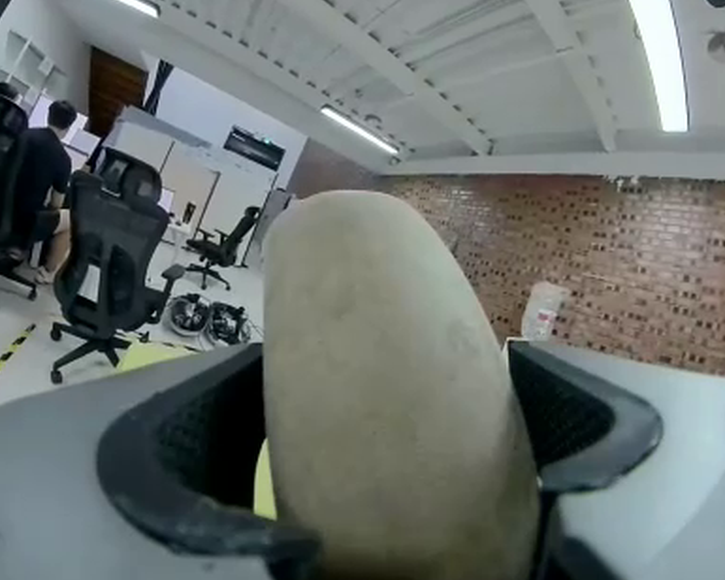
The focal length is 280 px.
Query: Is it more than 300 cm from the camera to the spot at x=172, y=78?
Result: yes
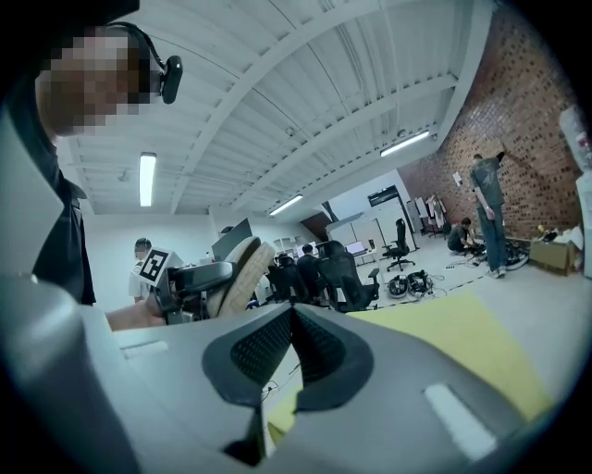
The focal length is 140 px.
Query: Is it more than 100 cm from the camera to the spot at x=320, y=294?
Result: yes
